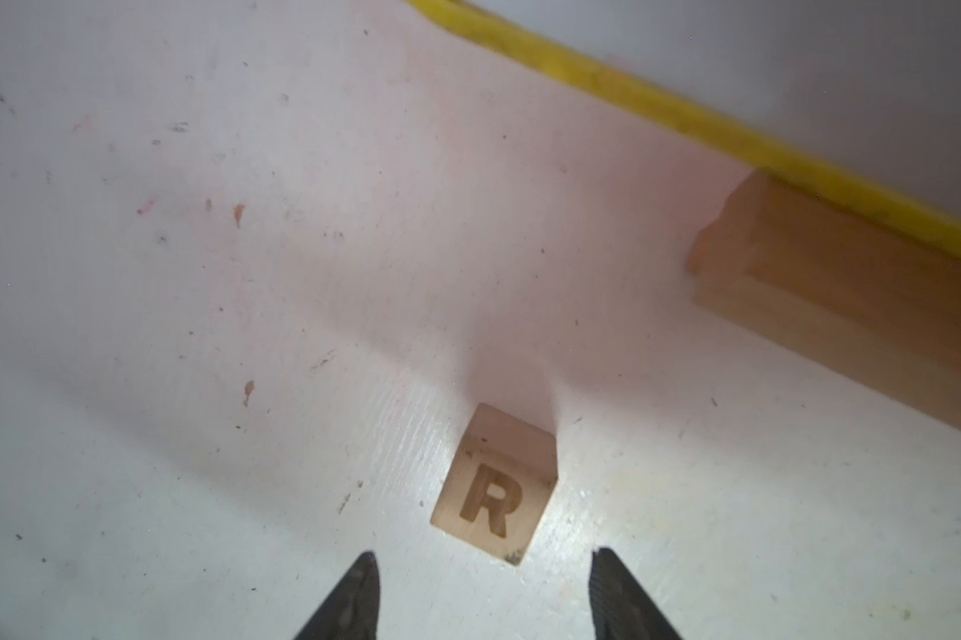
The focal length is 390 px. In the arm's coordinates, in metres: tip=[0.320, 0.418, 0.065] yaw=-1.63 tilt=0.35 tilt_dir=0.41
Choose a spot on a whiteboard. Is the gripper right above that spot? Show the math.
Whiteboard: at (615, 89)
Going straight down, the gripper lands at: (506, 521)
Error right in the picture ≈ 0.028 m
Error up in the picture ≈ 0.118 m
Picture right, in the arm's axes = (cos(yaw), sin(yaw)) = (cos(-1.63), sin(-1.63)) = (-0.059, -0.998)
Picture up, in the arm's axes = (-sin(yaw), cos(yaw)) = (0.998, -0.059)
Move = error right × picture right + error up × picture up = 0.028 × (-0.059, -0.998) + 0.118 × (0.998, -0.059) = (0.116, -0.035) m
Goal = tip + move = (0.320, 0.418) + (0.116, -0.035) = (0.436, 0.383) m
Distance to move = √(0.116² + (-0.035)²) = 0.121 m
Lined up (within 0.02 m)? 0.121 ≥ 0.02, so no
